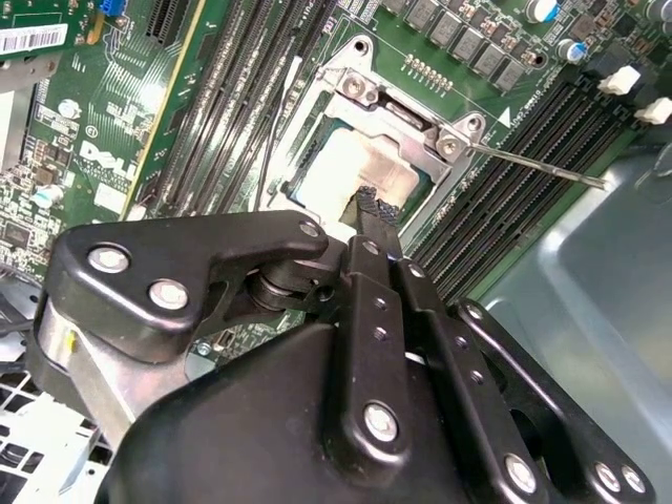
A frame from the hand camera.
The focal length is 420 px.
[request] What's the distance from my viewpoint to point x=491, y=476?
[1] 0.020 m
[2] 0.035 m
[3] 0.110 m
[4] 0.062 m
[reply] 4
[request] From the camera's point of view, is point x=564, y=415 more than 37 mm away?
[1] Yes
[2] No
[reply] 1
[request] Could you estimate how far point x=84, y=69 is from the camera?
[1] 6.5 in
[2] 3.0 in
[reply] 1
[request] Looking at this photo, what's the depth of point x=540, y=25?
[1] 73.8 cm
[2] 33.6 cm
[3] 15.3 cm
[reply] 3
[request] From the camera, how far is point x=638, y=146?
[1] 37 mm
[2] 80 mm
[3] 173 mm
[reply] 3
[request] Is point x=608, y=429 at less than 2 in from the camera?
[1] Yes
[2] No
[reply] 2
